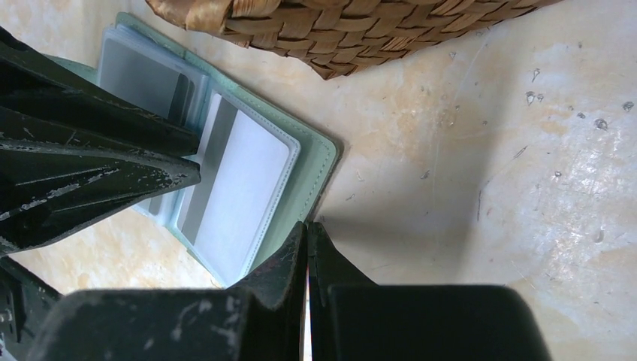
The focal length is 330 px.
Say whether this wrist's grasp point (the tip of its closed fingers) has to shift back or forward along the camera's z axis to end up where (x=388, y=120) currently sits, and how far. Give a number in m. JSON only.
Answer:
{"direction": "back", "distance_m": 0.020}

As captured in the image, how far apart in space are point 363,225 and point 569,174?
75 millimetres

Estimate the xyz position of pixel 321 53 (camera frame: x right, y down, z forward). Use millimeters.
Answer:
(1, -38, 96)

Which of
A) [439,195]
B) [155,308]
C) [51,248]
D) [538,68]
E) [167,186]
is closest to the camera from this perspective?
[155,308]

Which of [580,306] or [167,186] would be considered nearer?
[580,306]

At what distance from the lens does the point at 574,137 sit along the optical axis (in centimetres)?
10.2

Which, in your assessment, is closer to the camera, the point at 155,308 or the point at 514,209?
the point at 155,308

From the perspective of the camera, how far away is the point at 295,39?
81 millimetres

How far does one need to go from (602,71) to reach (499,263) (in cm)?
7.0

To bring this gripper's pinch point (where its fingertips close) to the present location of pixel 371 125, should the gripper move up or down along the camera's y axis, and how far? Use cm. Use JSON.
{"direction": "up", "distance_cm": 4.3}

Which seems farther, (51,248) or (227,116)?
(51,248)

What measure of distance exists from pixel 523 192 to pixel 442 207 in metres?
0.03

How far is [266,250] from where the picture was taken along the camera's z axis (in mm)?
162

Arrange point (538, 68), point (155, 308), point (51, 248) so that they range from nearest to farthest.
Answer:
point (155, 308) < point (538, 68) < point (51, 248)

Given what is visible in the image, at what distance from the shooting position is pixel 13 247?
0.13 meters

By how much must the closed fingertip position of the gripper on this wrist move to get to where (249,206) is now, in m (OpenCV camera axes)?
(-0.030, -0.009, 0.007)

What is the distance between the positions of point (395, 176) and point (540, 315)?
0.07 meters

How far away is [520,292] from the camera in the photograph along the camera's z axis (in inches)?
4.62

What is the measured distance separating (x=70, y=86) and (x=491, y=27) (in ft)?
0.53

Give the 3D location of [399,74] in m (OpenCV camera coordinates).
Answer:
(0.031, -0.041, 0.123)

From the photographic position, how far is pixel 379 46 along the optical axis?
10.0 centimetres

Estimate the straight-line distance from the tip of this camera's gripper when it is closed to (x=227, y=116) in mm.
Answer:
65

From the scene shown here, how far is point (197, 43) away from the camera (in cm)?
16.7

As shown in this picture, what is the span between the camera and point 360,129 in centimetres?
13.5

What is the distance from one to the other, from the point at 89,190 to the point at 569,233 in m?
0.18

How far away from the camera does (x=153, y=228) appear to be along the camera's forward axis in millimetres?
213

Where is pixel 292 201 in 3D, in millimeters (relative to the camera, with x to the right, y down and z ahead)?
(-12, 9, 150)
